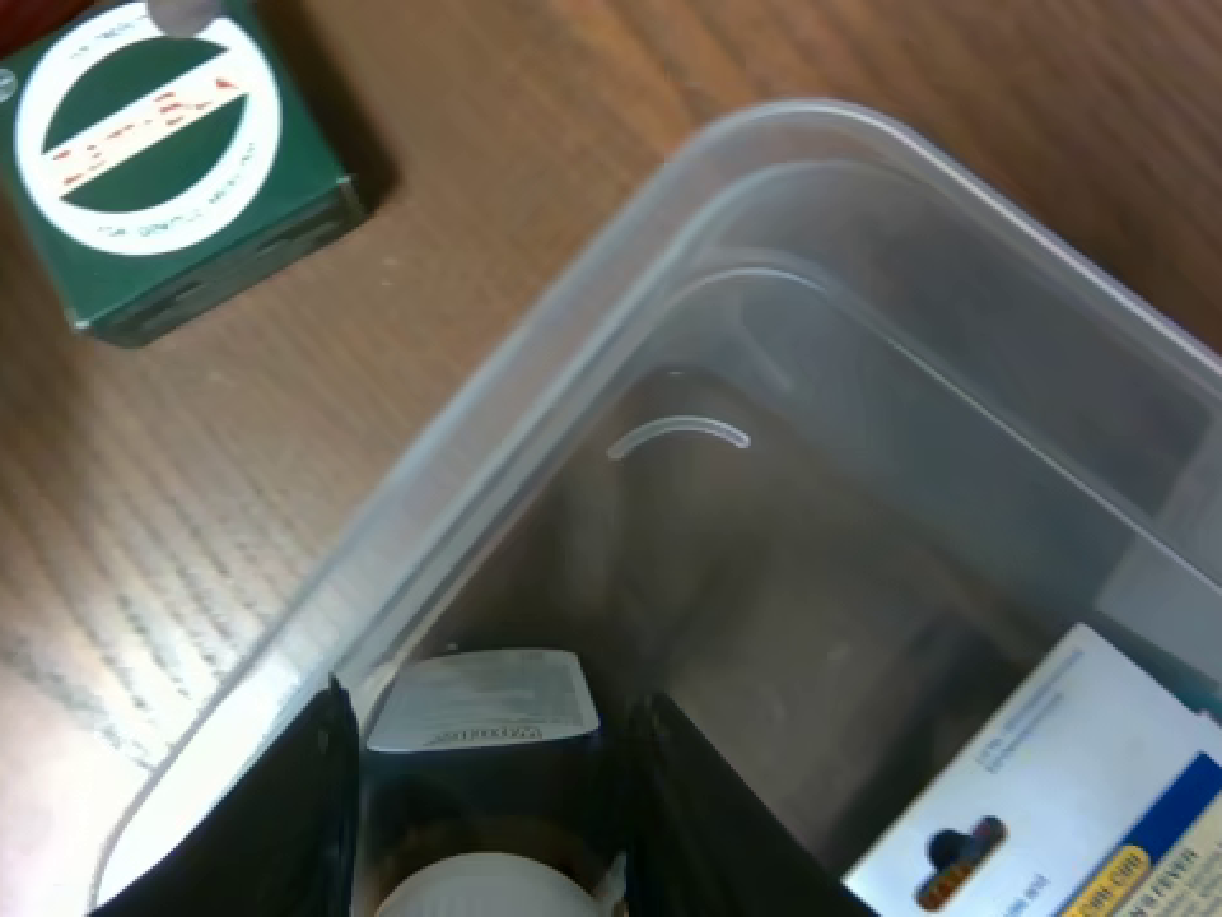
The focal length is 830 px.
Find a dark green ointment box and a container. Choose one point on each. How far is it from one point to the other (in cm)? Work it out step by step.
Dark green ointment box: at (176, 179), depth ≈ 16.7 cm
Container: at (838, 447), depth ≈ 18.4 cm
Offset in the image plane ≈ 15.2 cm
Depth offset = 18.4 - 16.7 = 1.7 cm
Total distance = sqrt(offset in the image plane^2 + depth offset^2) = sqrt(15.2^2 + 1.7^2) = 15.3 cm
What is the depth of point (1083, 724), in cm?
15.6
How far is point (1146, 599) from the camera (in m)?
0.178
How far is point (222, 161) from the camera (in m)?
0.167
